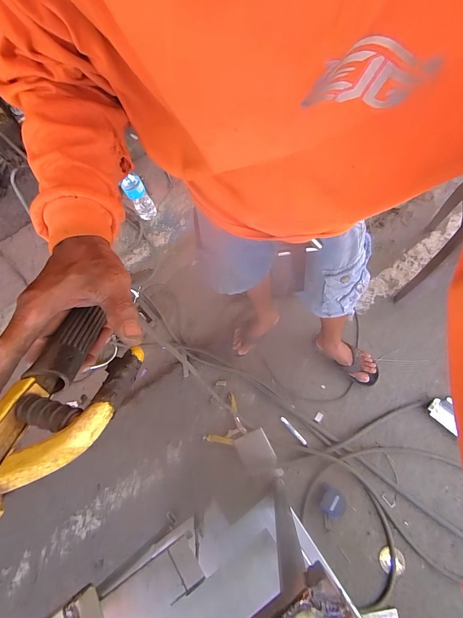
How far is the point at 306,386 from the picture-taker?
41.67 inches

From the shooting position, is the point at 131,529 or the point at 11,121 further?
the point at 11,121

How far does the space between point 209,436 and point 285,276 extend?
657 millimetres

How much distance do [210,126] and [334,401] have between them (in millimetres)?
973

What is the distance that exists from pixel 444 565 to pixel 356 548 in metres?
0.23

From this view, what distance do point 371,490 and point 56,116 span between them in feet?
3.78

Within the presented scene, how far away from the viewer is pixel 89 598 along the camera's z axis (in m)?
0.28

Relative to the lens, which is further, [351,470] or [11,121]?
[11,121]

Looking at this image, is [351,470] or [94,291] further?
[351,470]

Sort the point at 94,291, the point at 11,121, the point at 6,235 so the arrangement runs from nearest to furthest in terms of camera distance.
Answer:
the point at 94,291 < the point at 11,121 < the point at 6,235

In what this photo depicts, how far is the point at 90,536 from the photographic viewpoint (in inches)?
37.84

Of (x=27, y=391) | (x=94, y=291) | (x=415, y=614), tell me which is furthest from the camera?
(x=415, y=614)

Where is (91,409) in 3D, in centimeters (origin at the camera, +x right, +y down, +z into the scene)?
(-8.8, 6.3, 19.0)

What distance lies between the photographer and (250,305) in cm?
117.9

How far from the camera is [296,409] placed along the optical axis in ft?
3.38

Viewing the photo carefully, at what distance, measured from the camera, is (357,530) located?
906mm

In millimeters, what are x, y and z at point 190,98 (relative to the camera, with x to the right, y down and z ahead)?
(-31, -161, 230)

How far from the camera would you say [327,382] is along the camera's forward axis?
3.443ft

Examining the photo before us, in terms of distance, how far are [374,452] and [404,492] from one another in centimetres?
12.8

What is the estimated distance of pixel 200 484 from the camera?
0.96 meters

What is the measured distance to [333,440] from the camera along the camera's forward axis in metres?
0.98

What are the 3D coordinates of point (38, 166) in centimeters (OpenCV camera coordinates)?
(-18.2, -13.4, 28.5)

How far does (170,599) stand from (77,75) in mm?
750
